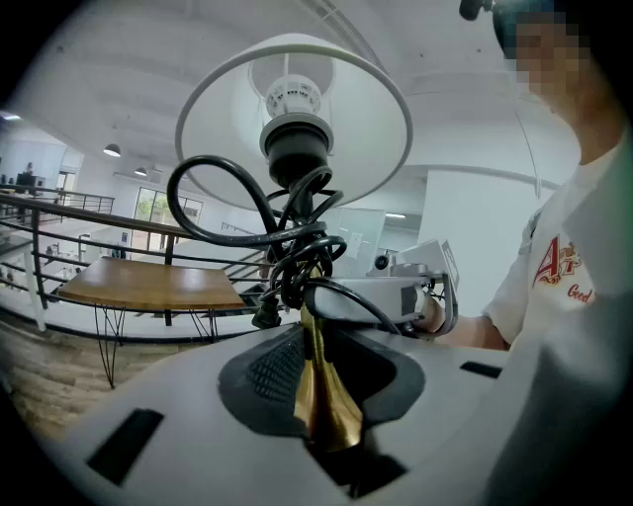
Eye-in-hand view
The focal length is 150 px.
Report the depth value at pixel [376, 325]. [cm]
9.8 cm.
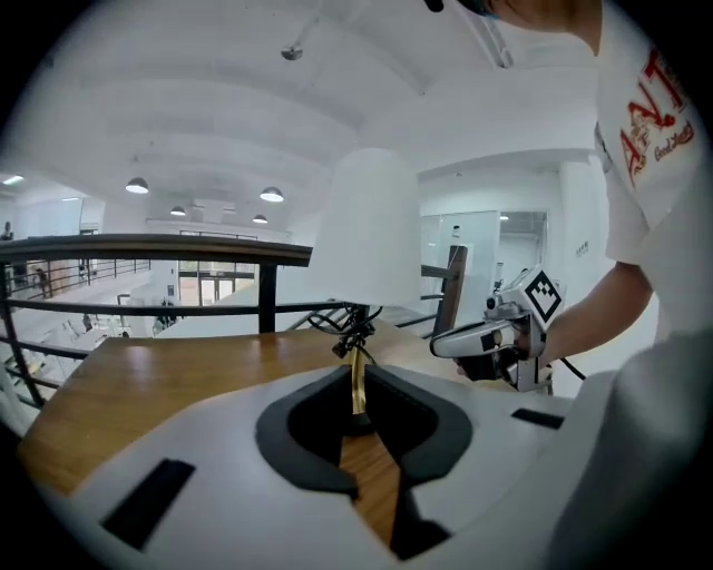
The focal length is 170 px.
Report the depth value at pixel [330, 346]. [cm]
48.5 cm.
